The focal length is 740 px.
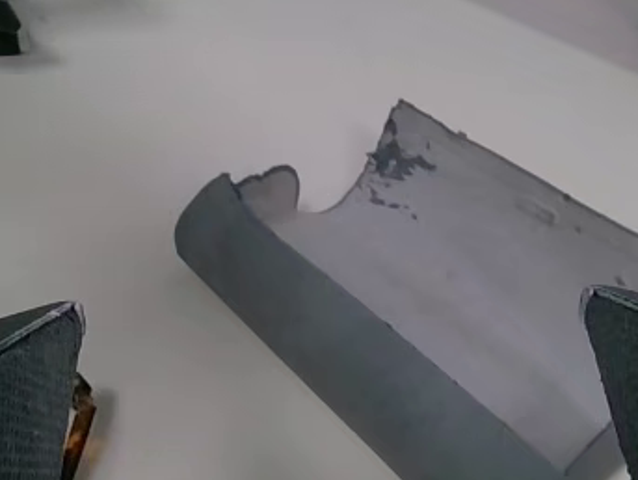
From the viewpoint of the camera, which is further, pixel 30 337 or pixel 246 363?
pixel 246 363

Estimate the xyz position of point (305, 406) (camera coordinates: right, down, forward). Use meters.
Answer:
(-0.004, 0.051, 0.224)

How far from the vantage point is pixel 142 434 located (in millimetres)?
206

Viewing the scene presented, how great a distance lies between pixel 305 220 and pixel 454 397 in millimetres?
130

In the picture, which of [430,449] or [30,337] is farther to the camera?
[430,449]

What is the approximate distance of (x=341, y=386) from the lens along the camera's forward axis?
218mm

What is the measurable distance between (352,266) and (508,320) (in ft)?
0.20

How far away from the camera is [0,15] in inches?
15.01

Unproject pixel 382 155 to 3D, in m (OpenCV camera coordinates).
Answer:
(0.026, -0.035, 0.312)

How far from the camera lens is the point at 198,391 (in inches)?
8.78

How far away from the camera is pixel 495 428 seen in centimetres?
18.5

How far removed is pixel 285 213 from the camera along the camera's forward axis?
0.987ft

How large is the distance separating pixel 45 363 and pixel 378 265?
0.689 feet

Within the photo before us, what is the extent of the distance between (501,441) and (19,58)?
33.9 cm

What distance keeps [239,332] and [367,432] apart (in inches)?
2.32

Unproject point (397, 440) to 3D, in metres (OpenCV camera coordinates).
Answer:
(0.022, 0.056, 0.206)

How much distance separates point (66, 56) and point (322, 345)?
0.894 ft

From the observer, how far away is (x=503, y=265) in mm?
274

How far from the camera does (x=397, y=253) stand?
0.29 metres

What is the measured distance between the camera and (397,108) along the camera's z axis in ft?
1.00
